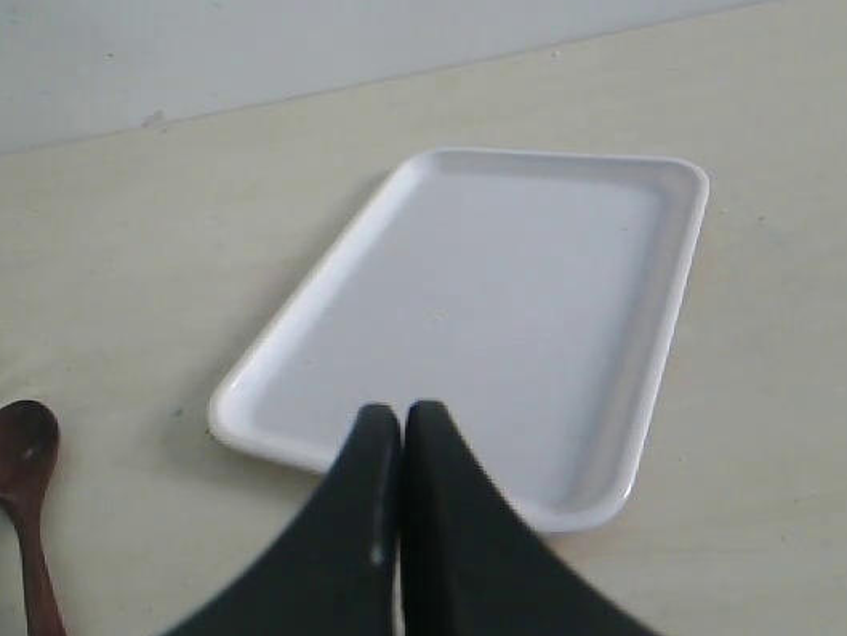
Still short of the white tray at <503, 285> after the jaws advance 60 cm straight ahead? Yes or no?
No
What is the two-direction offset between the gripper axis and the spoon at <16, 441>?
18.3 cm to the left; 14.7 cm down
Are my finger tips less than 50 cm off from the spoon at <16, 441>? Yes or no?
Yes
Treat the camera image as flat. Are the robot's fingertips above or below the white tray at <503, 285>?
Below
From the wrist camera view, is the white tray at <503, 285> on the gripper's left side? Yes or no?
No
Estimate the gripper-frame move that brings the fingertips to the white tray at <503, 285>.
5.6 cm to the right; 9.4 cm down; 28.6 cm forward
